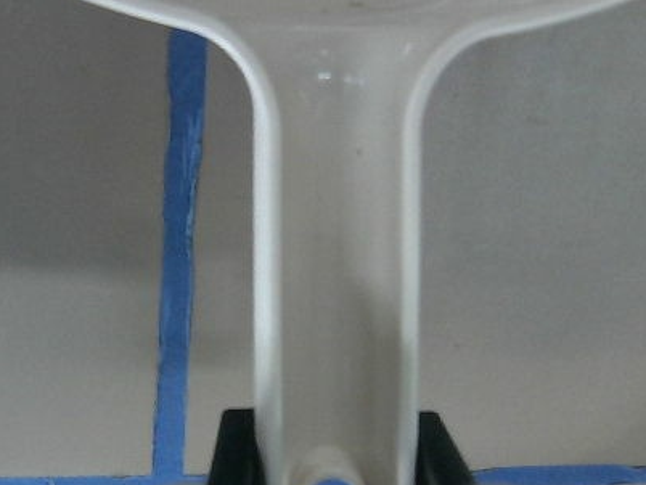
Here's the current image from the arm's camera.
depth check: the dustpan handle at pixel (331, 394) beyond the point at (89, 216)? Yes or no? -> no
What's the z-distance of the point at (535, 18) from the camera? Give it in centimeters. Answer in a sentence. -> The camera depth at the point at (535, 18) is 15.2 cm.
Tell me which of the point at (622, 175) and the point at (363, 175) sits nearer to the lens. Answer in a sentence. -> In this photo, of the point at (622, 175) and the point at (363, 175), the one closer to the camera is the point at (363, 175).
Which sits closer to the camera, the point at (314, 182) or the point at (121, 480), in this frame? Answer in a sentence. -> Between the point at (314, 182) and the point at (121, 480), the one more in the foreground is the point at (314, 182).
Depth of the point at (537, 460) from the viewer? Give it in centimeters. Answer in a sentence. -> As far as I can tell, the point at (537, 460) is 26.6 cm from the camera.
